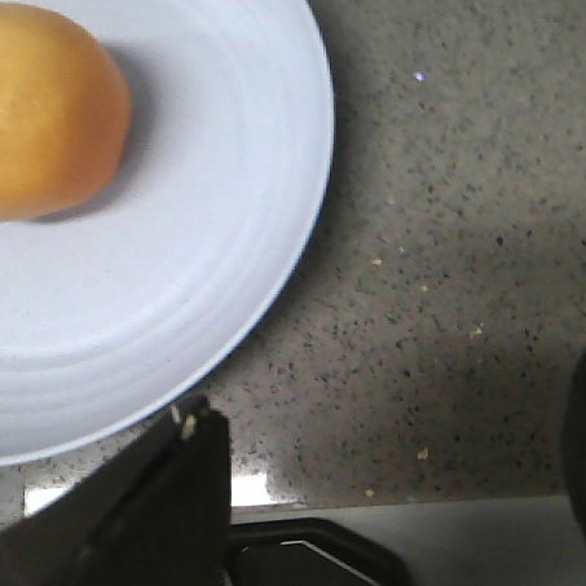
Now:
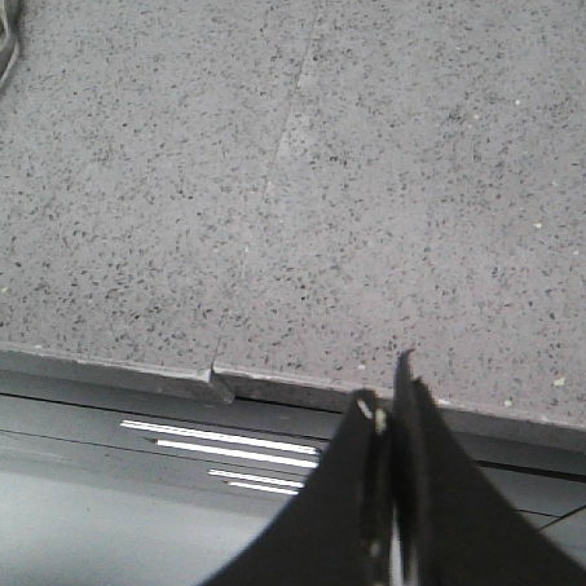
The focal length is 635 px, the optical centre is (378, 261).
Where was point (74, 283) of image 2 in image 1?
out of view
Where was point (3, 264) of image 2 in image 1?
out of view
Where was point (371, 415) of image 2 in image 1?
on the gripper
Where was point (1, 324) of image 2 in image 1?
out of view
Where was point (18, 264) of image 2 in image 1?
out of view
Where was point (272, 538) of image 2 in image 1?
on the gripper
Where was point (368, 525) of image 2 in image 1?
on the gripper
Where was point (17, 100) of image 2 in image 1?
out of view
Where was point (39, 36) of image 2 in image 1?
out of view
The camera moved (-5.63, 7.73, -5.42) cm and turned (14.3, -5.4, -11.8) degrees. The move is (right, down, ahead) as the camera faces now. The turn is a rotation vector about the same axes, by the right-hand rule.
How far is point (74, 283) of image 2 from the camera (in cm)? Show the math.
Match in image 1: out of view, so can't triangulate
Depth ~ 28.4 cm
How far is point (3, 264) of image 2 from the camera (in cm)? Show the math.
Match in image 1: out of view, so can't triangulate
Depth ~ 29.0 cm
